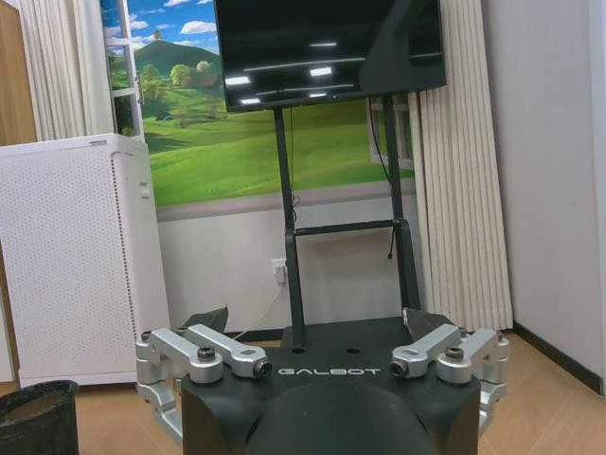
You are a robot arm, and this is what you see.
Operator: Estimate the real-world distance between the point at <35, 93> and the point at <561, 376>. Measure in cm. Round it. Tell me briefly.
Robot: distance from the point at <35, 93> to the point at <561, 376> is roughly 261 cm
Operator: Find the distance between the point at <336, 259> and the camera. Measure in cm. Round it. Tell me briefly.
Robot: The point at <336, 259> lies at roughly 192 cm from the camera.
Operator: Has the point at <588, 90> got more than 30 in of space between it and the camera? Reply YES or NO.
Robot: YES.
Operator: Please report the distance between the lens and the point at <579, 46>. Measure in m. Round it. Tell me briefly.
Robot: The point at <579, 46> sits 1.13 m from the camera.
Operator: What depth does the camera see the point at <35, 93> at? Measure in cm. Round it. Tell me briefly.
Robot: Seen from the camera, the point at <35, 93> lies at a depth of 182 cm.
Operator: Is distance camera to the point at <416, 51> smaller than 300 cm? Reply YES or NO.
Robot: YES.
